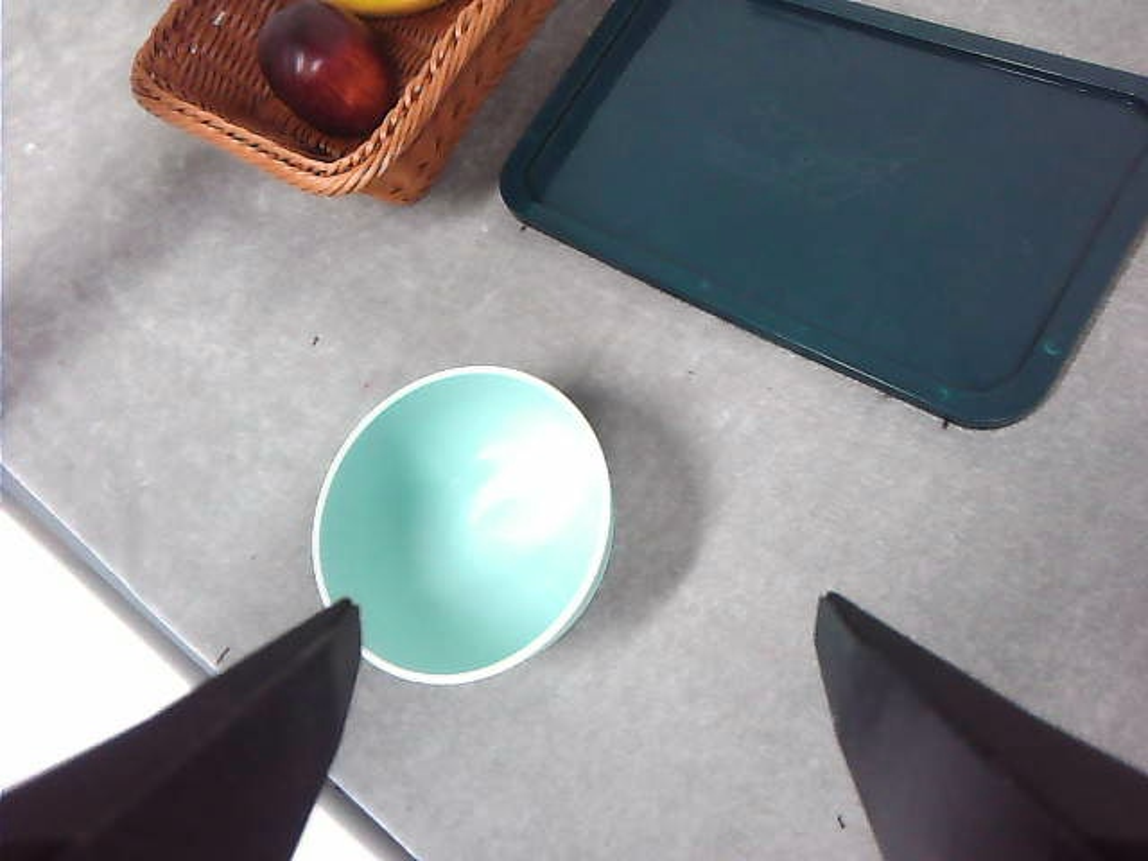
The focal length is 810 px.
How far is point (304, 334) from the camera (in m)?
0.423
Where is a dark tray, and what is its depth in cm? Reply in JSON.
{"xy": [843, 189], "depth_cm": 35.6}
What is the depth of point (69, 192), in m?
0.517
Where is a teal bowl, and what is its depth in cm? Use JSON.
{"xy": [463, 521], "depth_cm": 36.2}
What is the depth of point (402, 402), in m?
0.337
